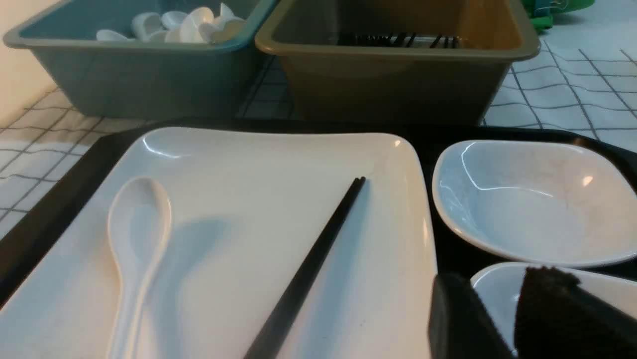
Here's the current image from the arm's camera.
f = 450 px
- Depth to the spot at pixel (67, 109), please.
- 486 millimetres
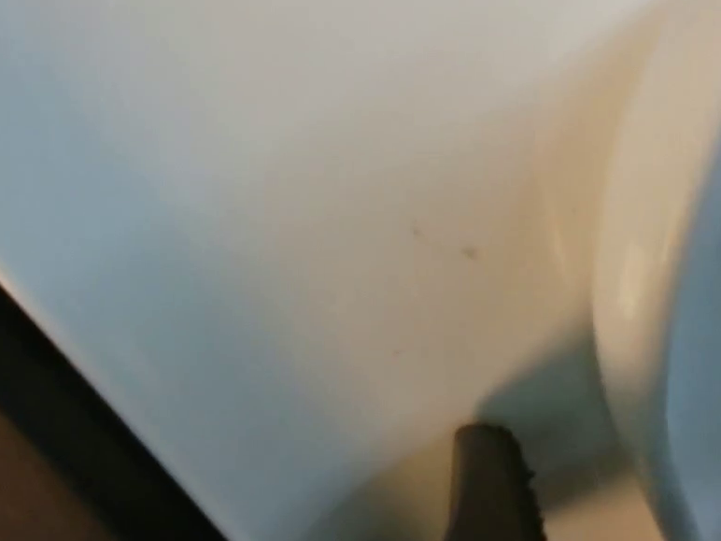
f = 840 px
- Depth to the spot at pixel (21, 503), please.
- 100 millimetres
